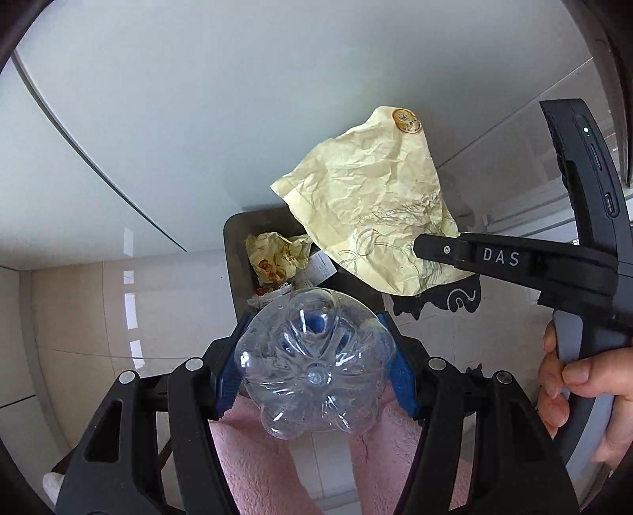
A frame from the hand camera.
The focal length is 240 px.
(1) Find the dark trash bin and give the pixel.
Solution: (234,254)
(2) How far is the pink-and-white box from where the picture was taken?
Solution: I can't tell, because I don't see any pink-and-white box.
